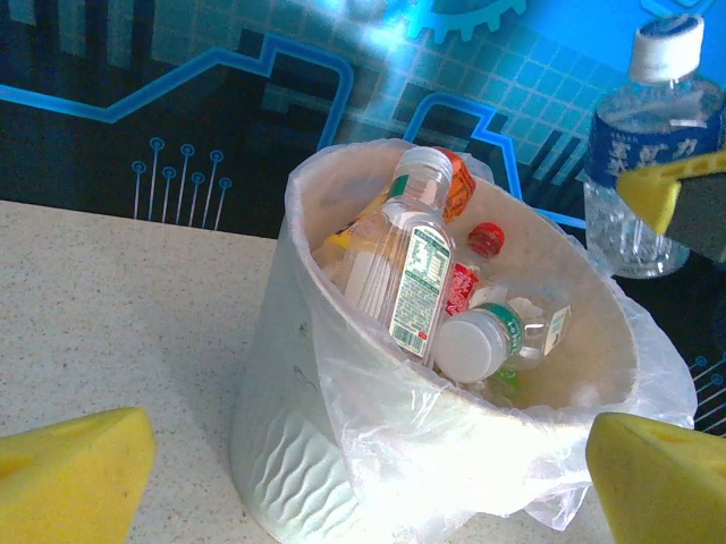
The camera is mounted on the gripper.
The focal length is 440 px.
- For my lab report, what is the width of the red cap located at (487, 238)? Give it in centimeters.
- Approximately 3.0 centimeters.
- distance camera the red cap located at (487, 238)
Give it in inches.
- Depth: 15.7 inches.
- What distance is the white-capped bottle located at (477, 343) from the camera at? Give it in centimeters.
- That's 25.0 centimeters.
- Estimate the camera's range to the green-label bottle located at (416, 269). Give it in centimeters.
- Looks like 25.0 centimeters.
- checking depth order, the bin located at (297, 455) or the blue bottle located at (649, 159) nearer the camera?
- The blue bottle, by the look of it.
